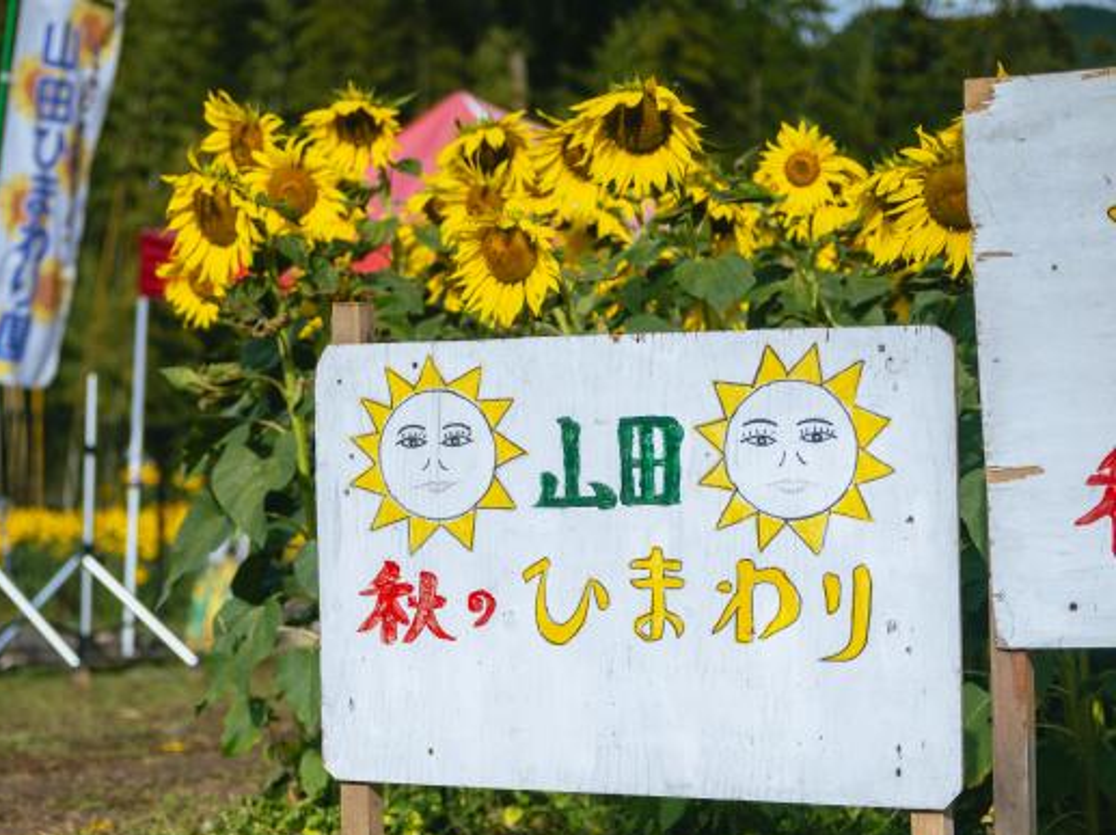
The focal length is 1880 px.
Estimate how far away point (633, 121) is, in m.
3.777
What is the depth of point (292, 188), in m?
4.090
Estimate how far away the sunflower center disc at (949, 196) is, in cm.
357.4
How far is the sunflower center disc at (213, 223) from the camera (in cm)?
402.0
